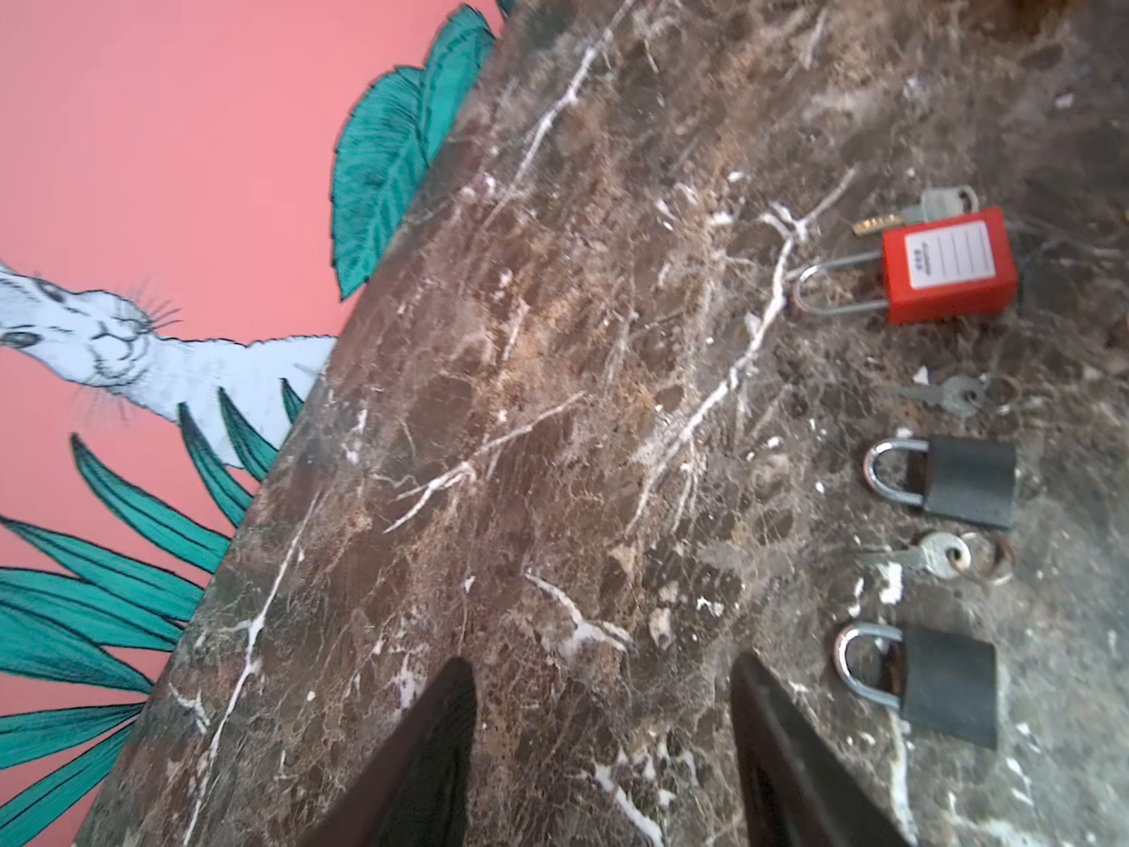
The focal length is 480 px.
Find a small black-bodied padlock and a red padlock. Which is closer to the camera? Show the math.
Small black-bodied padlock: at (948, 701), depth ≈ 16.7 cm
Red padlock: at (948, 260), depth ≈ 21.0 cm
Depths: 16.7 < 21.0
Closer to the camera: small black-bodied padlock
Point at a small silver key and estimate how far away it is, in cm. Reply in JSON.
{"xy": [957, 395], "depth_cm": 20.7}
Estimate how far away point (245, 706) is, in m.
0.33
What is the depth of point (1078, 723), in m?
0.16
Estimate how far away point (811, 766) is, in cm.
6.5
